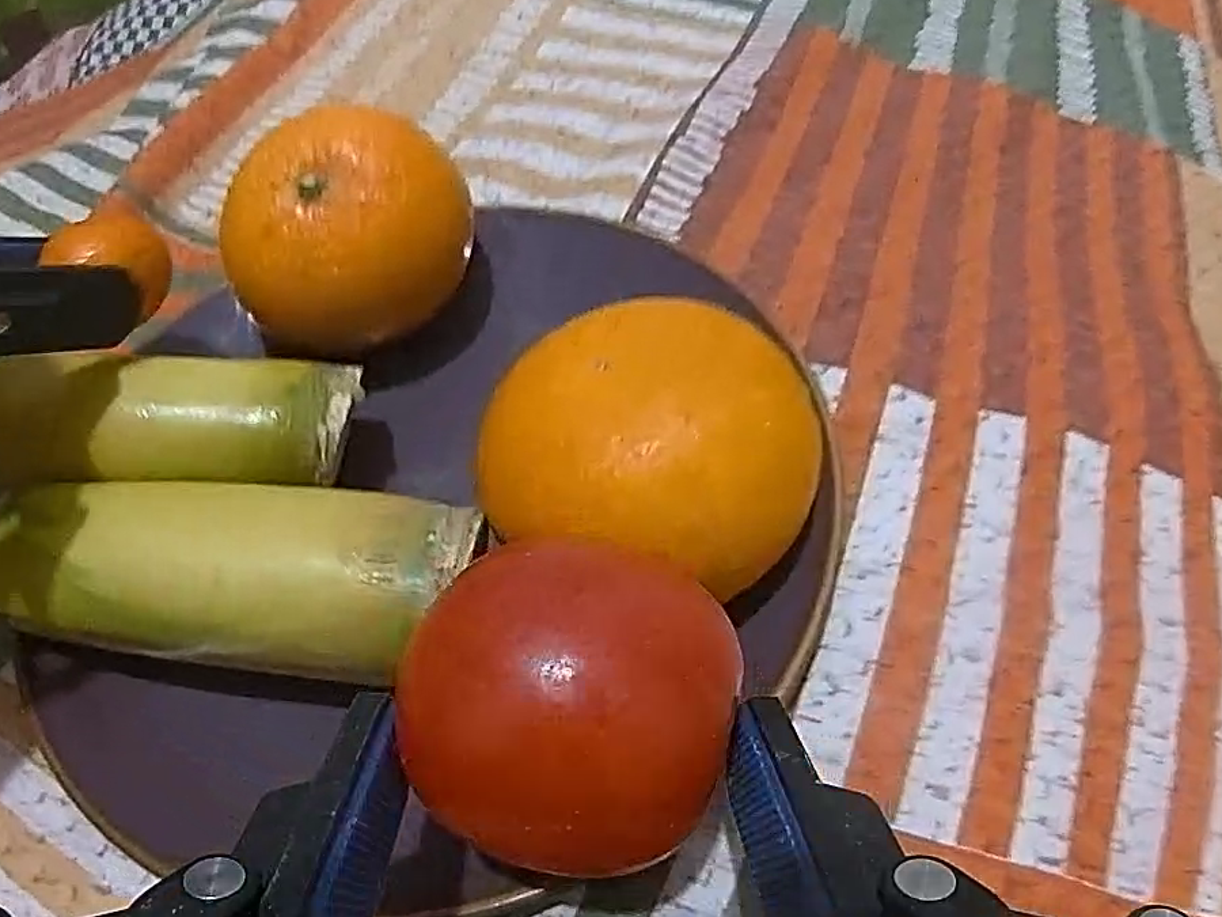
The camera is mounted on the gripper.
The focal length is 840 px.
* **the red tomato near 566,692 measured width (cm):** 4.4
* **the dark purple plate near 166,753 distance to camera (cm):** 15.4
* **depth order the smaller orange near 121,238 vs the red tomato near 566,692 - farther:** smaller orange
